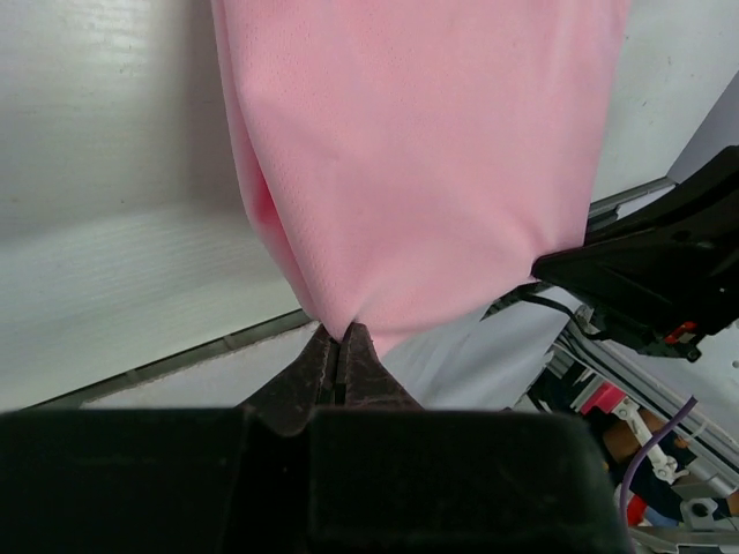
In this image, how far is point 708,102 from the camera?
0.513m

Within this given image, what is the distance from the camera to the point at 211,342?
0.231 metres

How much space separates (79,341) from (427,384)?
0.401 m

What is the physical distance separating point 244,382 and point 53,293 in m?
0.126

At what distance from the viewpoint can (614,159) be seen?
1.442 feet

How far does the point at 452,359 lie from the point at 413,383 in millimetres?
64

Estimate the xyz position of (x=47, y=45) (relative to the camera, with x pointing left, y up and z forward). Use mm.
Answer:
(82, 62, 117)

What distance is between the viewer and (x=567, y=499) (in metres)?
0.030

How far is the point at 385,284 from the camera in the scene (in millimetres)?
167

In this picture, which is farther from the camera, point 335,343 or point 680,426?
point 680,426

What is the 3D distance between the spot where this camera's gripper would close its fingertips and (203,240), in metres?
0.079

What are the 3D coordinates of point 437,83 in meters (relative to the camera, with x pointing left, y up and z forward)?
(-0.032, 0.083, 0.188)

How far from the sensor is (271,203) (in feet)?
0.466

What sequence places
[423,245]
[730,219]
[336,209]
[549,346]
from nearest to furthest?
[336,209] → [423,245] → [730,219] → [549,346]

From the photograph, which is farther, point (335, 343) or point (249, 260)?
point (249, 260)

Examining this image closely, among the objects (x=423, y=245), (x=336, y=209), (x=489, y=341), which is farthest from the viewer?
(x=489, y=341)

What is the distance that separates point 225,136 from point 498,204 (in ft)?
0.451

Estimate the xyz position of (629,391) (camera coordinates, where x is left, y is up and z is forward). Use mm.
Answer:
(-454, -186, 758)

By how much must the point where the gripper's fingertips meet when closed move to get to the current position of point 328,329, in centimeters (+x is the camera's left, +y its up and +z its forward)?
(0.4, 0.2, -1.3)

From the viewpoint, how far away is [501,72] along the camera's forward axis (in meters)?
0.208

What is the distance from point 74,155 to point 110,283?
5.4 centimetres

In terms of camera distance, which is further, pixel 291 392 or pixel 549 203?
pixel 549 203

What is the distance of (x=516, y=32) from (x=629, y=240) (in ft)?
0.441

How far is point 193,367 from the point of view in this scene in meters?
0.230

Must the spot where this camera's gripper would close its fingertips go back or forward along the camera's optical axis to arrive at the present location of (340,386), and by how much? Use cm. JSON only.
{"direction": "back", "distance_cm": 5.7}

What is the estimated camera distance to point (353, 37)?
0.155 metres

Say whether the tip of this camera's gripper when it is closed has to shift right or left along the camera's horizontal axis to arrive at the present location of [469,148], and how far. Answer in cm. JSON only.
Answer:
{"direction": "right", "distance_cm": 5.6}
